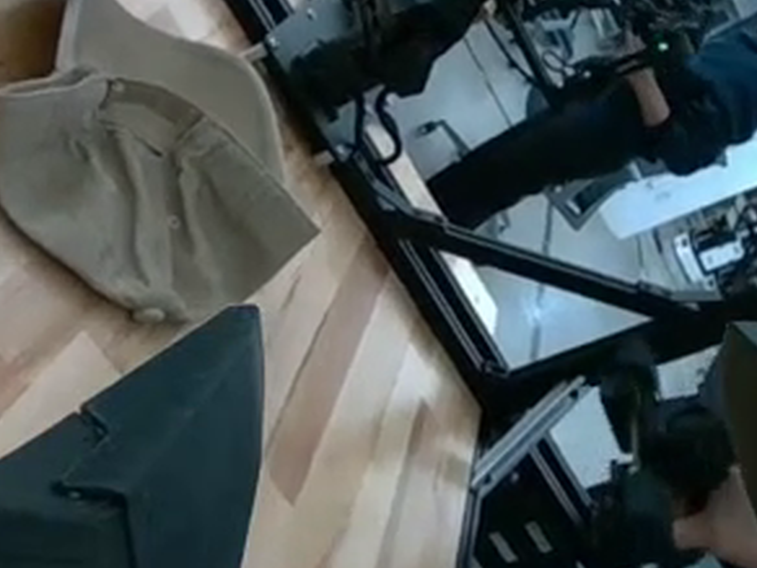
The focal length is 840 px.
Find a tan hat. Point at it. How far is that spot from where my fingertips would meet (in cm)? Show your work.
Where the fingertips would meet: pixel (540, 364), depth ~ 11.0 cm
Tan hat: pixel (136, 149), depth ~ 49.9 cm
Ahead = object depth - fingertip depth = 49.9 - 11.0 = 38.9 cm
Right of the fingertips ~ -20.4 cm
Down from the fingertips ~ -6.0 cm
Straight-line distance = sqrt(ahead**2 + right**2 + down**2) = sqrt(38.9**2 + (-20.4)**2 + (-6.0)**2) = 44.3 cm
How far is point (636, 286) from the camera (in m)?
0.791
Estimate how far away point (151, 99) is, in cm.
52.1
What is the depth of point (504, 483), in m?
0.895
